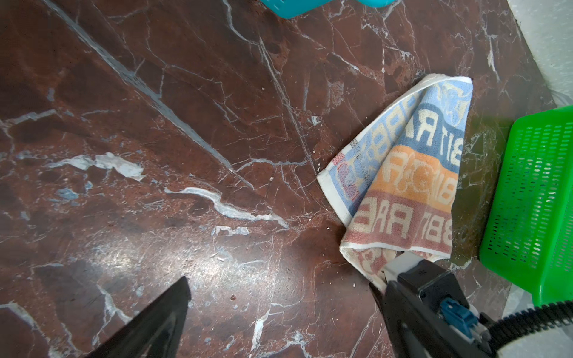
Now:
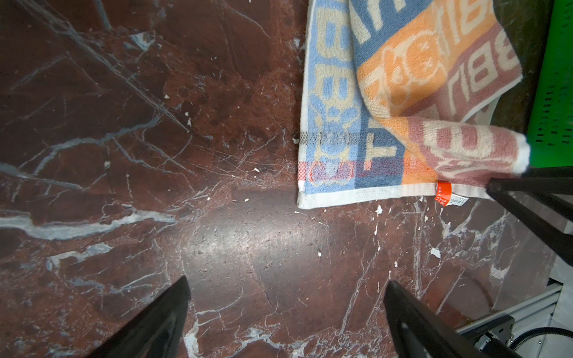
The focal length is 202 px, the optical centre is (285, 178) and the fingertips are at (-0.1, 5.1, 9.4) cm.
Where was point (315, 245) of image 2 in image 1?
[353, 277]
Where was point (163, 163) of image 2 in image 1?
[297, 188]
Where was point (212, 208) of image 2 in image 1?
[309, 226]
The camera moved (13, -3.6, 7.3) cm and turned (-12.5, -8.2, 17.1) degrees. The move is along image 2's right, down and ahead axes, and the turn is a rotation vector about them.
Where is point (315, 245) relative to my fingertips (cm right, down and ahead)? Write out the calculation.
In image 1: (353, 277)
Lens distortion: small
With the camera's turn undone = (353, 277) rotated by (12.5, 8.2, -17.1) degrees = (401, 204)
Shift in x = 401 − 315 = 86 px
Pixels from centre = 401 − 285 = 116 px
Depth = (focal length × move right − pixels from centre × move ahead) / shift = (202 × 13 − 116 × 7.3) / 86 = (2626 − 846.8) / 86 = 1779.2 / 86 = 20.7 cm
Right of the camera ≈ 3.0 cm
Down from the camera ≈ 6.5 cm
From the fingertips = (right, down, depth) − fingertips = (3.0, 6.5, 20.7) − (-0.1, 5.1, 9.4) = (3.1, 1.4, 11.3) cm
Between the fingers? no
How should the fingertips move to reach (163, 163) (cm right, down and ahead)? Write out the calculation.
In image 1: (297, 188)
Lens distortion: small
With the camera's turn undone = (297, 188) rotated by (12.5, 8.2, -17.1) degrees = (322, 135)
Shift in x = 322 − 163 = 159 px
Pixels from centre = 322 − 285 = 37 px
Depth = (focal length × move right − pixels from centre × move ahead) / shift = (202 × 13 − 37 × 7.3) / 159 = (2626 − 270.1) / 159 = 2355.9 / 159 = 14.8 cm
Right of the camera = (x − centre x) × depth / focal length = (163 − 285) × 14.8 / 202 = -8.9 cm
Down from the camera = (y − centre y) × depth / focal length = (163 − 178) × 14.8 / 202 = -1.1 cm
From the fingertips = (right, down, depth) − fingertips = (-8.9, -1.1, 14.8) − (-0.1, 5.1, 9.4) = (-8.8, -6.2, 5.4) cm
Between the fingers? no
